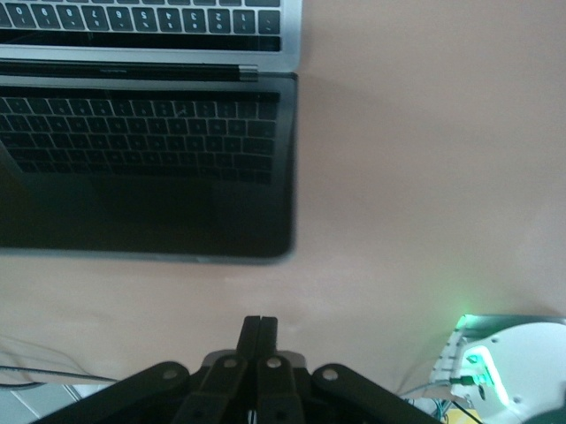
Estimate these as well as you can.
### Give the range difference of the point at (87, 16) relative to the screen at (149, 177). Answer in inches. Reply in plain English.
3.5 inches behind.

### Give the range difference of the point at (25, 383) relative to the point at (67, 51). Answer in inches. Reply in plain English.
14.6 inches behind.

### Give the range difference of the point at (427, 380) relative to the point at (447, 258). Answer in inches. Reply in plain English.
7.3 inches behind.

